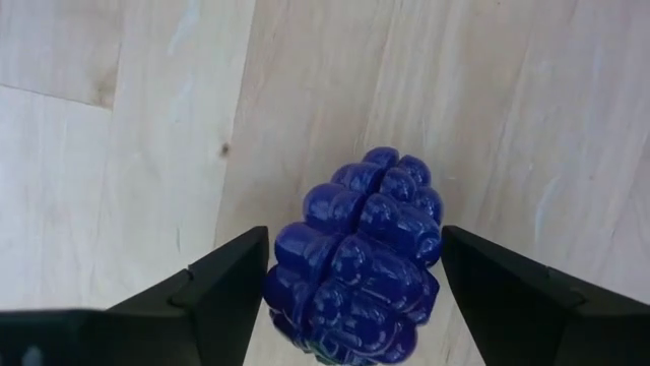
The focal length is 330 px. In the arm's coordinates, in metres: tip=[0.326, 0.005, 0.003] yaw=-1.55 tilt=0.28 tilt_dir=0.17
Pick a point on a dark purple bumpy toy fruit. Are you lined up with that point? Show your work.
Dark purple bumpy toy fruit: at (355, 263)
Going straight down, the gripper lands at: (358, 243)
Error right in the picture: about -0.002 m
Error up in the picture: about 0.002 m
Picture right, in the arm's axes = (cos(yaw), sin(yaw)) = (cos(-1.55), sin(-1.55)) = (0.021, -1.000)
Picture up, in the arm's axes = (-sin(yaw), cos(yaw)) = (1.000, 0.021)
Move = error right * picture right + error up * picture up = -0.002 * (0.021, -1.000) + 0.002 * (1.000, 0.021) = (0.002, 0.002) m
Target = tip + move = (0.326, 0.005) + (0.002, 0.002) = (0.328, 0.007) m
Length of the move = sqrt(0.002^2 + 0.002^2) = 0.003 m
Lined up (within 0.02 m)? 0.003 < 0.02, so yes
